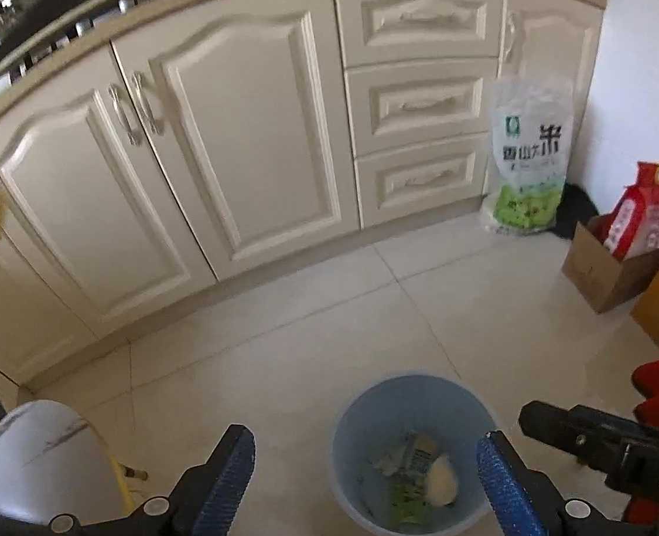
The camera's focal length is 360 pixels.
Identify the one closer to the camera: the tiled floor located at 303,339 or the cream cabinets located at 221,163.
The cream cabinets is nearer the lens.
If you measured from the camera, would the cardboard boxes located at 605,272 or the rice bag located at 529,163 be closer?
The cardboard boxes is nearer.
Tell me: pixel 64,378 or pixel 434,64, which is nearer the camera?
Pixel 434,64 is the nearer one.
Pixel 479,383 or pixel 127,414, which one's closer?
Pixel 479,383 is closer to the camera.
From where this photo was taken, how far away is pixel 352,176? Report lengths in inches.
Around 33.3 inches.
